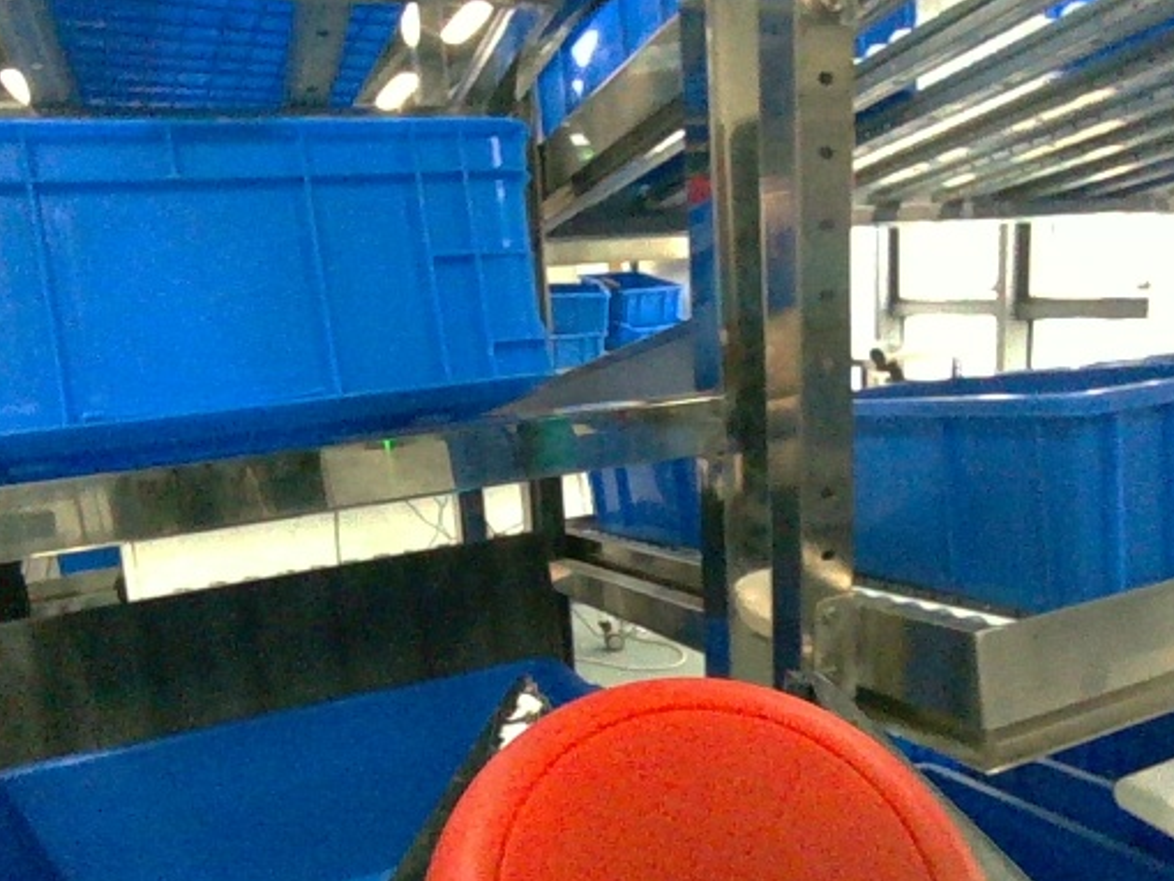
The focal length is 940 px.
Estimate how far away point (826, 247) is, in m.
0.665
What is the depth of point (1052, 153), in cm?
137.0
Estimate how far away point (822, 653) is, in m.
0.707
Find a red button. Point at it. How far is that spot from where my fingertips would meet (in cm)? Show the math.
Where the fingertips would meet: pixel (664, 704), depth ≈ 10.0 cm
Red button: pixel (693, 856), depth ≈ 6.3 cm
Forward = object depth - fingertip depth = 6.3 - 10.0 = -3.7 cm
Right of the fingertips ≈ -0.1 cm
Down from the fingertips ≈ 0.2 cm
Distance = √(forward² + right² + down²) = √((-3.7)² + (-0.1)² + 0.2²) = 3.7 cm
